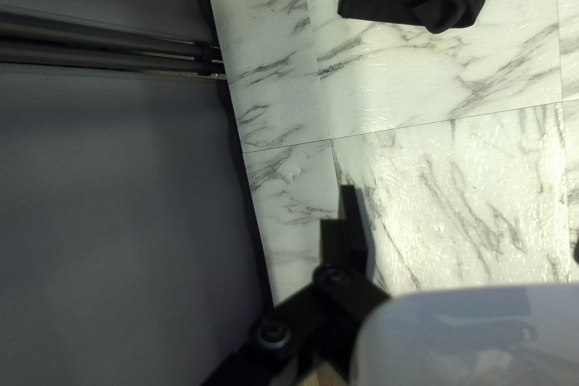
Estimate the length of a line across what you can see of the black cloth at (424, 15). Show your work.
Physical size ~ 17.8 cm
Opposite edges: (341, 15), (477, 15)
Size in pixels = 477 - 341 = 136 px
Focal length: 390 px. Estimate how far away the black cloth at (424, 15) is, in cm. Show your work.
Depth = focal length * physical size / size in pixels = 390 * 17.8 / 136 = 51.0 cm
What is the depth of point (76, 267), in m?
0.404
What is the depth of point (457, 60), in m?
0.518
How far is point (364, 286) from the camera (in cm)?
9.8
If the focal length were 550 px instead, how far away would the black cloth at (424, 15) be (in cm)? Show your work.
Depth = focal length * physical size / size in pixels = 550 * 17.8 / 136 = 72.0 cm
